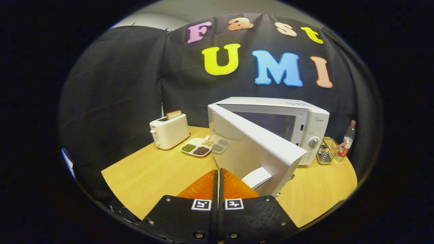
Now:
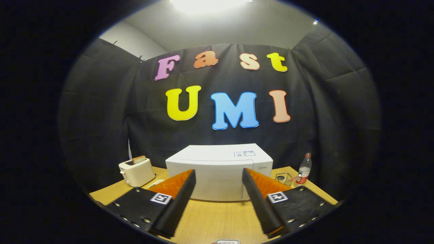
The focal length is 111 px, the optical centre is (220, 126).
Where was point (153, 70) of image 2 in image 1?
[184, 36]
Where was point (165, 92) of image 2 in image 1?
[202, 51]
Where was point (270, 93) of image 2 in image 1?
[311, 57]
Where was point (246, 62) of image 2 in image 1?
[282, 29]
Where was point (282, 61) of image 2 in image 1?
[316, 35]
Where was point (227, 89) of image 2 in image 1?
[267, 49]
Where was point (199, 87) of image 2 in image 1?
[238, 45]
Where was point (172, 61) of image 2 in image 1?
[204, 27]
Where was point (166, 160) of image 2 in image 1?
[209, 106]
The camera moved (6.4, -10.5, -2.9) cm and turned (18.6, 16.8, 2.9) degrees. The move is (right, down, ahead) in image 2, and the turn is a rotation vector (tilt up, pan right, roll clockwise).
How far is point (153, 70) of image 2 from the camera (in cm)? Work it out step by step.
In image 1: (184, 36)
Lens distortion: too large to triangulate
Estimated depth: about 83.6 cm
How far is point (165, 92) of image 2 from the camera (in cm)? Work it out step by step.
In image 1: (202, 51)
Lens distortion: too large to triangulate
Estimated depth: about 82.6 cm
